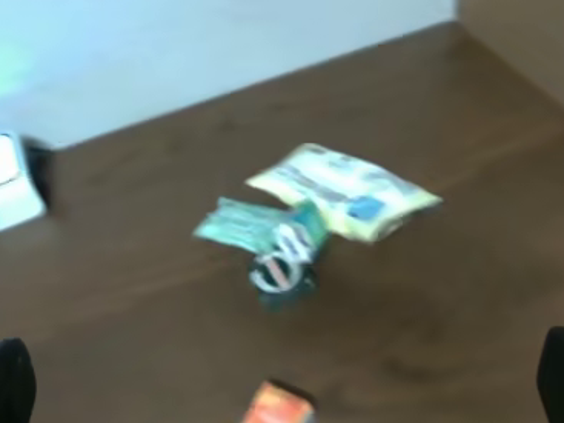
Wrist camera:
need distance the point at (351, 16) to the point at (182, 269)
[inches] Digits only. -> 20.1
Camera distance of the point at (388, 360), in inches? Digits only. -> 20.4
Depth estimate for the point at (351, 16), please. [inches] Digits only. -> 32.7
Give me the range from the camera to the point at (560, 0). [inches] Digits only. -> 25.4
